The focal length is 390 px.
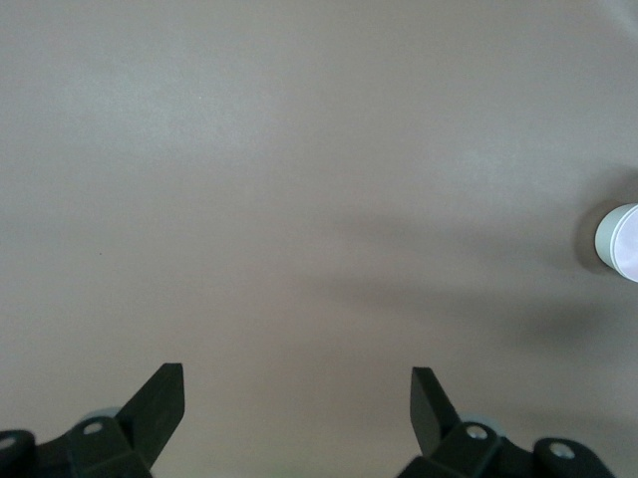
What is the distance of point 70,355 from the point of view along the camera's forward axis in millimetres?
554

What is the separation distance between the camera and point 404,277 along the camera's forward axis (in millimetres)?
567

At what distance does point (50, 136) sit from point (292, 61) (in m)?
0.33

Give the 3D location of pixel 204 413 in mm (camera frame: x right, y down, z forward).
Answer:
(-178, 259, 584)

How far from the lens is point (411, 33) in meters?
0.51

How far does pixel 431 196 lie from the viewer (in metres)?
0.55

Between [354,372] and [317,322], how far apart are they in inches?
3.94

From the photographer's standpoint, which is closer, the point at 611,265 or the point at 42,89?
the point at 42,89

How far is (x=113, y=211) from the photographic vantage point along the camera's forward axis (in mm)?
523

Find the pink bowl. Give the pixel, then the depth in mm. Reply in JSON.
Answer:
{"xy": [620, 242], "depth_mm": 538}

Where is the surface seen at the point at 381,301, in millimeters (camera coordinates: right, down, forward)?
(87, 86, 571)

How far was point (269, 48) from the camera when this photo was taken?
499mm

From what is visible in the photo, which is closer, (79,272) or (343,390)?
(79,272)

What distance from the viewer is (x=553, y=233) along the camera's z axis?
1.875 feet

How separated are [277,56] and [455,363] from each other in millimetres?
515

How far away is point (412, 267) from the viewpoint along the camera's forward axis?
56.5 centimetres

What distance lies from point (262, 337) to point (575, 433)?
21.06 inches

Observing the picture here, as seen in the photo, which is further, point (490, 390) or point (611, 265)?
point (490, 390)
